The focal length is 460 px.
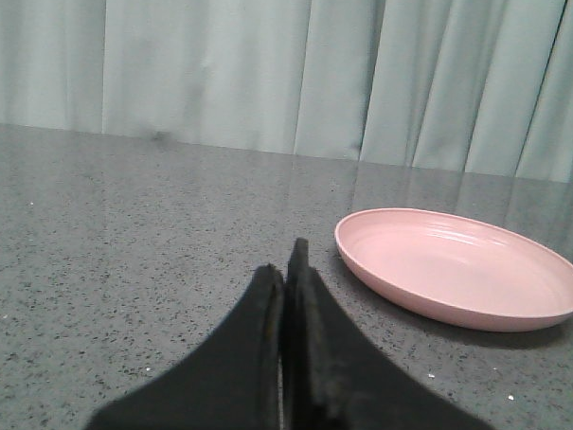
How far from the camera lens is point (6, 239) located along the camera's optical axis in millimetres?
380

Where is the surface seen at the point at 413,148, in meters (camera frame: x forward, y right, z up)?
(0.804, 0.221, 0.116)

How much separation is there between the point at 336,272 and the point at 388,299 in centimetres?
6.3

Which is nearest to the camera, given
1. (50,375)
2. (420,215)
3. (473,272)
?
(50,375)

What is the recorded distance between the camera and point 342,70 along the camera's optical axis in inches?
29.13

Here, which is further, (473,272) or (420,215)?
(420,215)

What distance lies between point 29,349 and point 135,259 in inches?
4.64

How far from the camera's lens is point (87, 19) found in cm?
70.1

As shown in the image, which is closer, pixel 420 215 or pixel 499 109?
pixel 420 215

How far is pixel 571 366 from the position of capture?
0.983ft

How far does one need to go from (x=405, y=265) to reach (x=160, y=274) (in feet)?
0.67

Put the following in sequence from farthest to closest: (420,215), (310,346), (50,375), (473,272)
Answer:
(420,215) > (473,272) > (50,375) > (310,346)

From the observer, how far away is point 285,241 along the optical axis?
0.44 metres

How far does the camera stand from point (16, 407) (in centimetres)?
22.1

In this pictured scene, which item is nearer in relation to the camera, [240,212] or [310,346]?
[310,346]

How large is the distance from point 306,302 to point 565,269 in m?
0.36

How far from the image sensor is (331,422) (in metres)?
0.06

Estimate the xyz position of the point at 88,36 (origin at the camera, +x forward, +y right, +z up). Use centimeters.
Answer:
(71.1, -30.4, 27.4)

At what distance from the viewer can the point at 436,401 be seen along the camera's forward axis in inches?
2.57

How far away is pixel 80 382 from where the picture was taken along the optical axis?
0.789 feet

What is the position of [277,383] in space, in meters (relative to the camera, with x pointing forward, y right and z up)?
(0.087, -0.002, -0.031)

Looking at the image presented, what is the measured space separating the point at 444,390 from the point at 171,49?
64.2 cm

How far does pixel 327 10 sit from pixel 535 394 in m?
0.61
